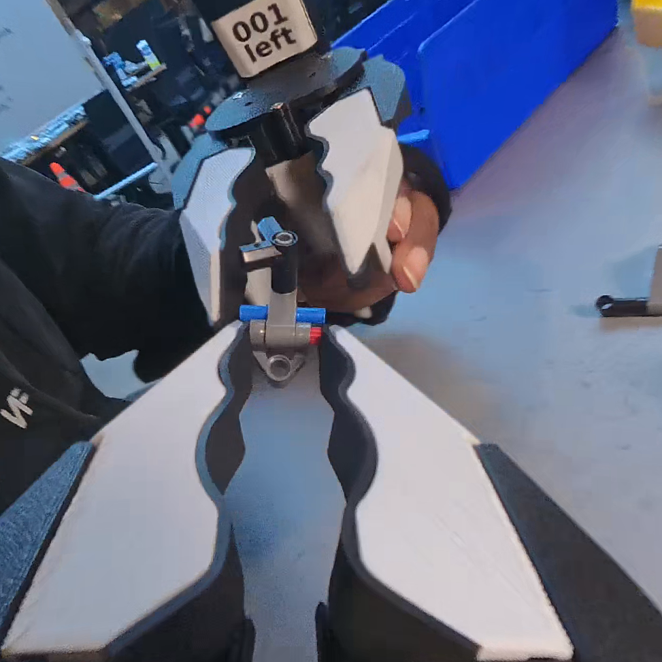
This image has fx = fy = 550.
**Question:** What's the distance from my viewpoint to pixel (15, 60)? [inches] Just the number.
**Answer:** 104.4

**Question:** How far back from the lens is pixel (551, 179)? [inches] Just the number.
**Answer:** 14.9

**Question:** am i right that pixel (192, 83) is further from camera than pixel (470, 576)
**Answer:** yes

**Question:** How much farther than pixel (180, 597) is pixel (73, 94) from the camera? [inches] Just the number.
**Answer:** 105.8

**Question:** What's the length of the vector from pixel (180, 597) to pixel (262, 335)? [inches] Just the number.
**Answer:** 3.3

